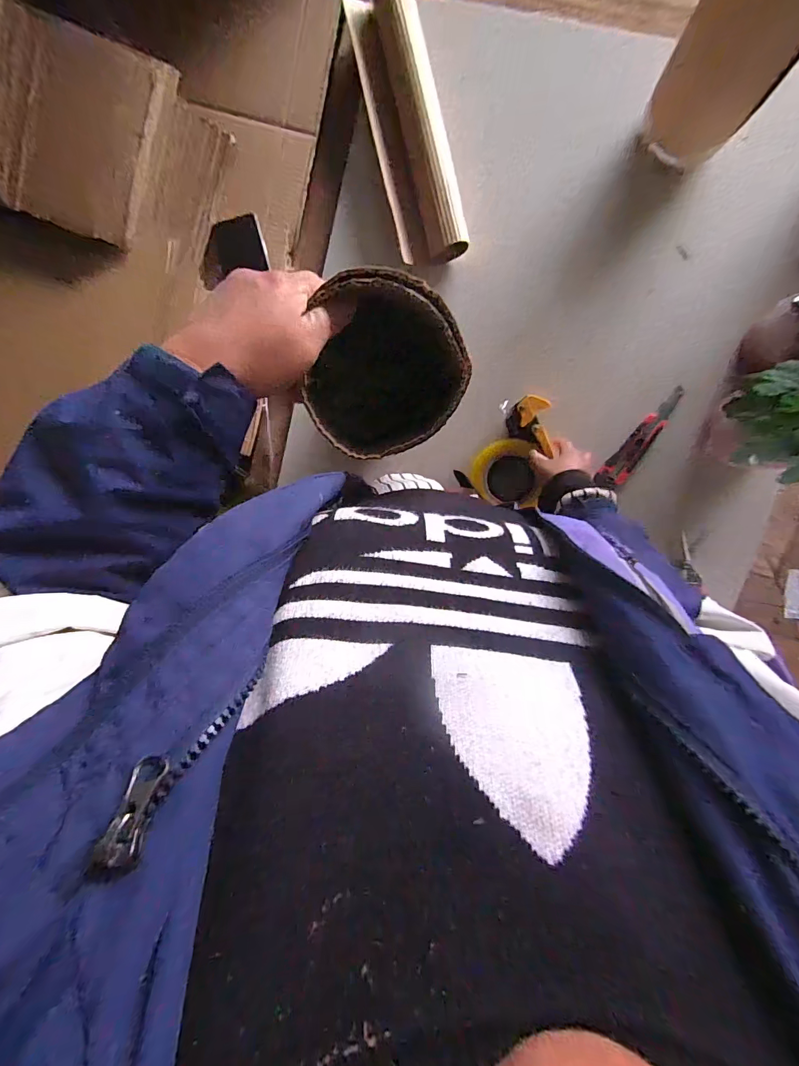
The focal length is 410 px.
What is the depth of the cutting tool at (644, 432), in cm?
65.4
